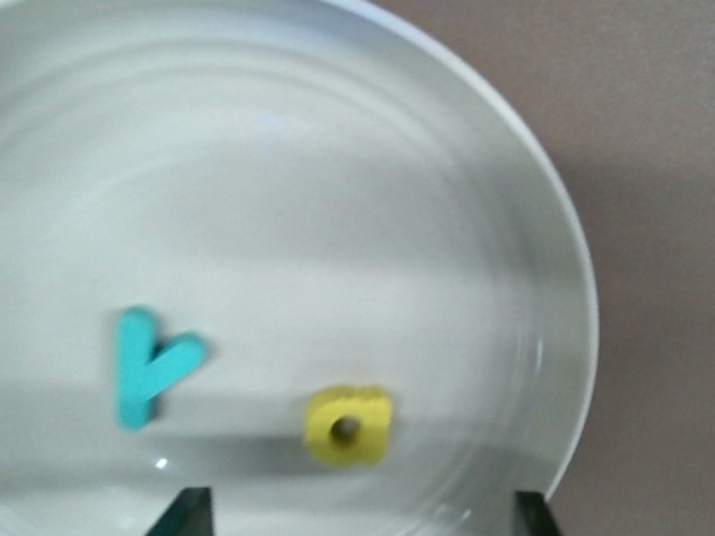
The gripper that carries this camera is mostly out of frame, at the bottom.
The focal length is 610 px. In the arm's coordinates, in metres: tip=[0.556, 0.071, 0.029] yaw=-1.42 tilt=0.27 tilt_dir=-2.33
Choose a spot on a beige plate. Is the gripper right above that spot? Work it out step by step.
Beige plate: pixel (514, 200)
Spot straight below the gripper: (359, 465)
Gap right in the image ≈ 0.042 m
Gap up in the image ≈ 0.081 m
Image right, in the arm's axes = (cos(yaw), sin(yaw)) = (cos(-1.42), sin(-1.42)) = (0.150, -0.989)
Image up, in the arm's axes = (-sin(yaw), cos(yaw)) = (0.989, 0.150)
Move = gap right × image right + gap up × image up = 0.042 × (0.150, -0.989) + 0.081 × (0.989, 0.150) = (0.086, -0.029) m
New position = tip + move = (0.556, 0.071) + (0.086, -0.029) = (0.642, 0.042) m
Distance to move = √(0.086² + (-0.029)²) = 0.091 m
Lined up (within 0.02 m)? 0.091 ≥ 0.02, so no
